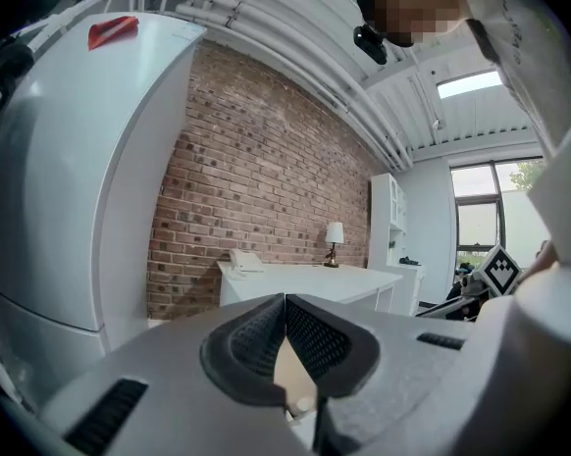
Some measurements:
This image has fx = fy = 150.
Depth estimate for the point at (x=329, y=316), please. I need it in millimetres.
Somewhere near 67 millimeters.
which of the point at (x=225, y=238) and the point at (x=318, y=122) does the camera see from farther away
It would be the point at (x=318, y=122).
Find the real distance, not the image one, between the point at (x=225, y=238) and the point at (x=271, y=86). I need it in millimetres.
Around 1333 millimeters.
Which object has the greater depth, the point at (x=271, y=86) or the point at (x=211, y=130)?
The point at (x=271, y=86) is the more distant one.
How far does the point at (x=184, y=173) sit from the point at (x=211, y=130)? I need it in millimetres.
Estimated: 323 millimeters.
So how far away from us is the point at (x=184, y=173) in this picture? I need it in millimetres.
The camera is 700 millimeters from the point at (x=184, y=173).
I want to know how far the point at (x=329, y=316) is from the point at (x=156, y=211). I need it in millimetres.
Somewhere around 899 millimeters.
